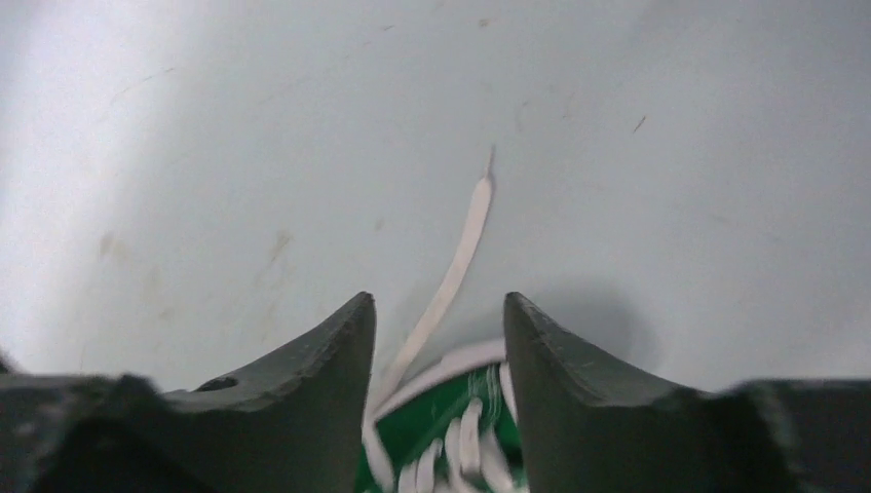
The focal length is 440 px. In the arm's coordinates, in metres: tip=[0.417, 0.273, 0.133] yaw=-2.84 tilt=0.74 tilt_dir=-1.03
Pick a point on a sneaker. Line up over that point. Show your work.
Sneaker: pixel (443, 446)
Going straight down, the gripper lands at: (485, 240)
Error right in the image ≈ -0.019 m
Error up in the image ≈ -0.117 m
Image right, in the arm's axes = (cos(yaw), sin(yaw)) = (cos(-2.84), sin(-2.84)) = (-0.955, -0.297)
Image up, in the arm's axes = (-sin(yaw), cos(yaw)) = (0.297, -0.955)
Move = error right × image right + error up × image up = -0.019 × (-0.955, -0.297) + (-0.117) × (0.297, -0.955) = (-0.017, 0.117) m
Target = tip + move = (0.417, 0.273) + (-0.017, 0.117) = (0.400, 0.390) m
Length of the move = √((-0.017)² + 0.117²) = 0.118 m
Lined up already (within 0.02 m)? 0.118 ≥ 0.02, so no
